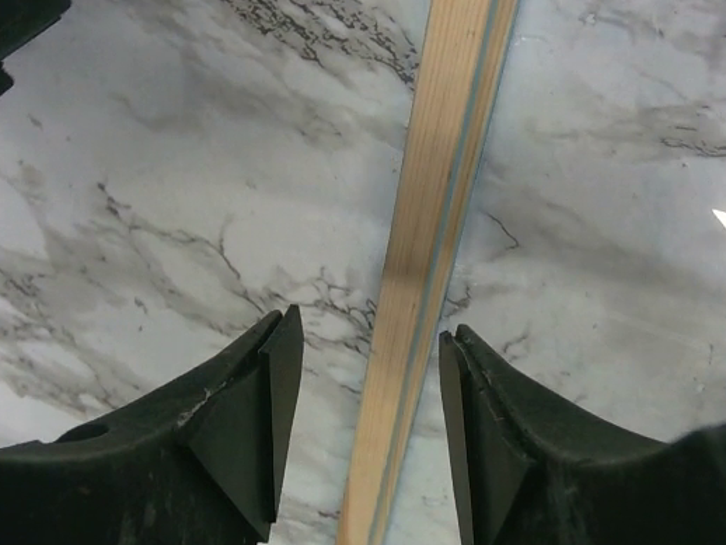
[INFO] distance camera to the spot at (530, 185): 163 millimetres
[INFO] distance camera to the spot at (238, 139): 188 millimetres
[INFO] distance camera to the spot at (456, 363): 116 millimetres
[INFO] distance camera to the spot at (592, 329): 180 millimetres
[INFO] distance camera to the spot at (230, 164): 194 millimetres
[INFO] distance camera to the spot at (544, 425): 79 millimetres
